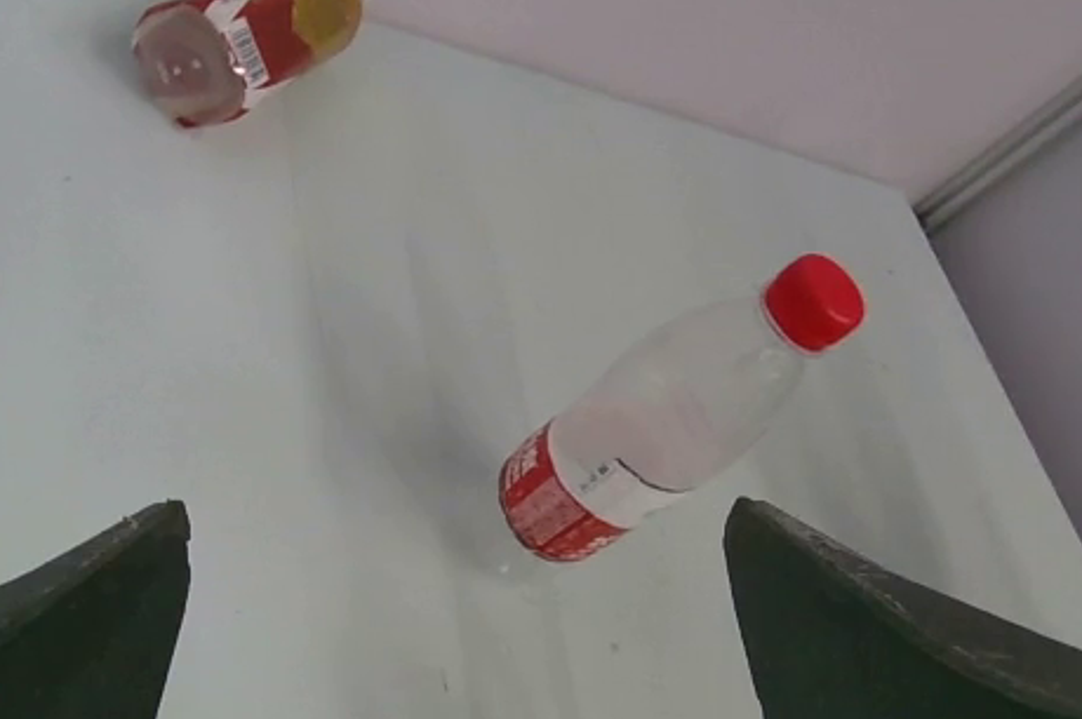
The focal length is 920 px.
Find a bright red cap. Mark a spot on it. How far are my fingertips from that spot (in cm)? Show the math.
Where the fingertips would meet: pixel (455, 518), depth ≈ 14.9 cm
Bright red cap: pixel (812, 297), depth ≈ 31.3 cm
Ahead = object depth − fingertip depth = 31.3 − 14.9 = 16.4 cm
Right of the fingertips ≈ 12.0 cm
Down from the fingertips ≈ -5.6 cm
Distance = √(ahead² + right² + down²) = √(16.4² + 12.0² + (-5.6)²) = 21.1 cm
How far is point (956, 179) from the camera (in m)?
0.932
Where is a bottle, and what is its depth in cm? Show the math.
Location: (697, 391)
Edges: (633, 347), (729, 462)
Apparent size = √((729 − 633)² + (462 − 347)²) = 150 px
Actual size ≈ 6.1 cm
Depth = focal length × actual size ÷ apparent size = 920 × 6.1 ÷ 150 = 37.4 cm
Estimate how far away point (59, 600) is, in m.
0.102
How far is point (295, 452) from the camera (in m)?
0.453
